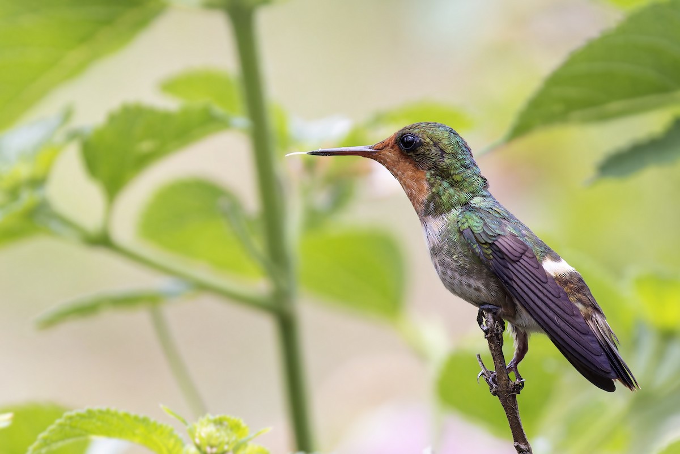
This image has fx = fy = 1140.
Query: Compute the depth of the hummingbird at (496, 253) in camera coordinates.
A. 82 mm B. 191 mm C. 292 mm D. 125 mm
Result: B
